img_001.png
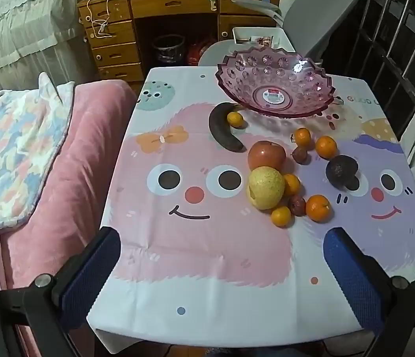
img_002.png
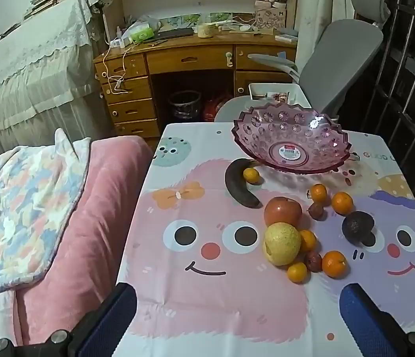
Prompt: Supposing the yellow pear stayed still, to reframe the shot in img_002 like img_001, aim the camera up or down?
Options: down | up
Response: down

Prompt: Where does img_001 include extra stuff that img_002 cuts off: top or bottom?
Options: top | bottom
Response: bottom

